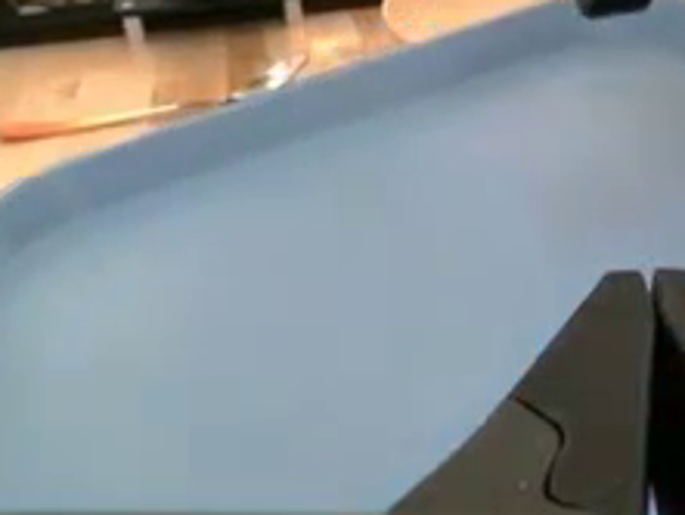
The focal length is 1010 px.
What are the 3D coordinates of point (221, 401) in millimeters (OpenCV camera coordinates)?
(-37, 46, 350)

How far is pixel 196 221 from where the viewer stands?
44.8cm

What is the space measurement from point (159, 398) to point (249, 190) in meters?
0.13

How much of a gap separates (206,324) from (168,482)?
79 mm

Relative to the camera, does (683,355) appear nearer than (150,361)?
Yes

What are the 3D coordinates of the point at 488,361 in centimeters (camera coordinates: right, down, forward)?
(5.0, 3.5, 34.6)

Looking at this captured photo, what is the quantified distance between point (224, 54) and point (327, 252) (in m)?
0.27

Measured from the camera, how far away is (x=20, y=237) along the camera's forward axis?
1.465 feet

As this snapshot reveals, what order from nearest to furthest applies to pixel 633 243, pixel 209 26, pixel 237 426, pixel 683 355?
pixel 683 355
pixel 237 426
pixel 633 243
pixel 209 26

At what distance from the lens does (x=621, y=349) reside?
0.267 ft

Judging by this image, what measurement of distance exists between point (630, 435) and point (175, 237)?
38.4 cm

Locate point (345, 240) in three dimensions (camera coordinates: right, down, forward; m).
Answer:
(0.003, -0.007, 0.421)

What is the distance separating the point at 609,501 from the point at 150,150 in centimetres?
41.8

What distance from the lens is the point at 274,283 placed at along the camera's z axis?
40.3 cm

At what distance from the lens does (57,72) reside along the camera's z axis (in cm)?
64.3

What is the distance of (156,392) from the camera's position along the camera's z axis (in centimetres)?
36.0

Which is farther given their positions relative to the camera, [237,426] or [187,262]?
[187,262]

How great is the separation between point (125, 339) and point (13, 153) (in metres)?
0.20

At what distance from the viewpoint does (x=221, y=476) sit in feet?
1.05

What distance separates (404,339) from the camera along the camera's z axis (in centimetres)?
36.3

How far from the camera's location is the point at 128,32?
68.0 centimetres

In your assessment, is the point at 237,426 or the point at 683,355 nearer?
the point at 683,355

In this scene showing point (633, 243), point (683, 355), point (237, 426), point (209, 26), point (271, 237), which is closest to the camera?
point (683, 355)
